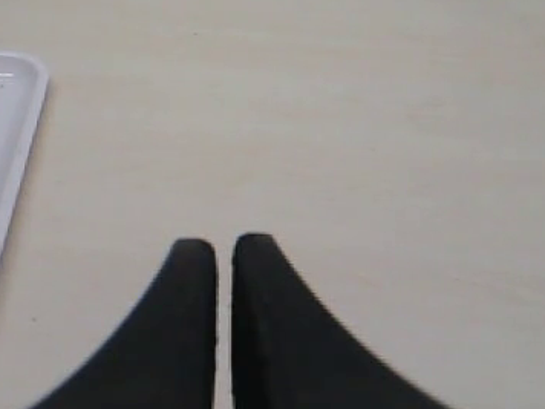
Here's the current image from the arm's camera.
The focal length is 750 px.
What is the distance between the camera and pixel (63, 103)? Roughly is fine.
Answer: That's 18 inches.
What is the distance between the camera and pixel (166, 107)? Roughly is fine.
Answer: That's 19 inches.
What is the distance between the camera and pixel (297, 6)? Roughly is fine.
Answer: That's 24 inches.
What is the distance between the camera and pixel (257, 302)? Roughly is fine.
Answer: That's 4 inches.
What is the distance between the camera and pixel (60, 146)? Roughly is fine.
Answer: That's 17 inches.
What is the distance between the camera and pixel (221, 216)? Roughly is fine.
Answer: That's 16 inches.
